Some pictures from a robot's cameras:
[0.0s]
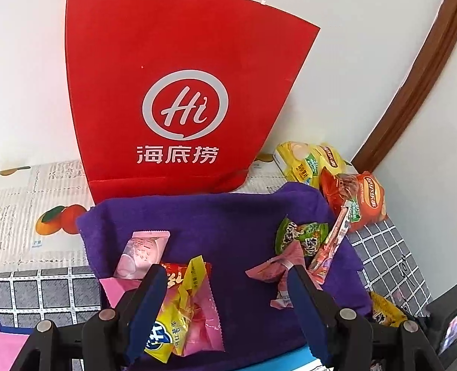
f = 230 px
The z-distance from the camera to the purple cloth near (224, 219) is 31.0 cm.
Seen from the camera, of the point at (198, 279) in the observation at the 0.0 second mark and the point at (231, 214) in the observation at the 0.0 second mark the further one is the point at (231, 214) in the observation at the 0.0 second mark.
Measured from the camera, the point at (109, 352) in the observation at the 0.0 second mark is 5.0 cm away.
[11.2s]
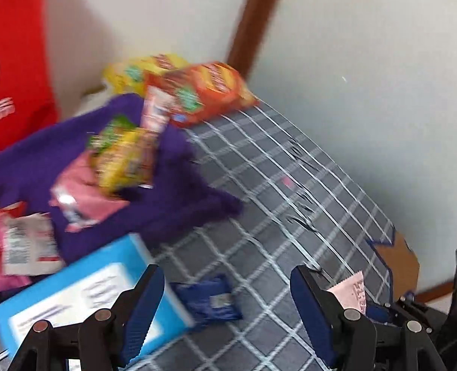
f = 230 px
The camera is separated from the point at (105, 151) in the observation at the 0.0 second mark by 22.5 cm.
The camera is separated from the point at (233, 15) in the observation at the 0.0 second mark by 15.2 cm.
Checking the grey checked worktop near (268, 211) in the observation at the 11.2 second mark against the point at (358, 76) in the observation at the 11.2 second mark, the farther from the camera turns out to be the point at (358, 76) in the observation at the 11.2 second mark.
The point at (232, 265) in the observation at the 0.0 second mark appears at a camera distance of 27.7 cm.
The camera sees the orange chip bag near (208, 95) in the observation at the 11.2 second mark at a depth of 34.7 cm.
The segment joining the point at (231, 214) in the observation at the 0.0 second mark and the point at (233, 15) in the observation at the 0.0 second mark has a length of 24.2 cm.
